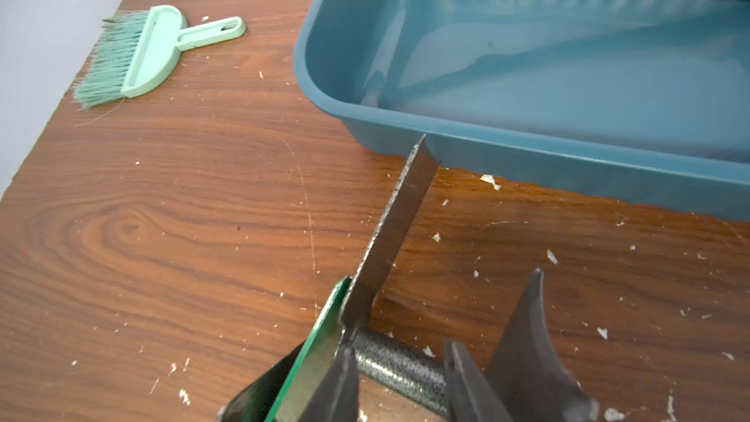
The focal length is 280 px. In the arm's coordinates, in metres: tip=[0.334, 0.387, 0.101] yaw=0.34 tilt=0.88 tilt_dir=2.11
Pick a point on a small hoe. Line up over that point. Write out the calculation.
Small hoe: pixel (395, 367)
Spot straight below the gripper: (430, 351)
Offset right in the picture ≈ -0.018 m
Offset up in the picture ≈ -0.007 m
Picture right, in the arm's axes = (cos(yaw), sin(yaw)) = (cos(0.34), sin(0.34)) = (0.943, 0.333)
Picture up, in the arm's axes = (-sin(yaw), cos(yaw)) = (-0.333, 0.943)
Move = offset right × picture right + offset up × picture up = -0.018 × (0.943, 0.333) + (-0.007) × (-0.333, 0.943) = (-0.015, -0.013) m
Goal = tip + move = (0.334, 0.387) + (-0.015, -0.013) = (0.319, 0.374) m
Distance to move = √((-0.015)² + (-0.013)²) = 0.01985 m
Lined up before the move (within 0.02 m)? 0.01985 < 0.02, so yes
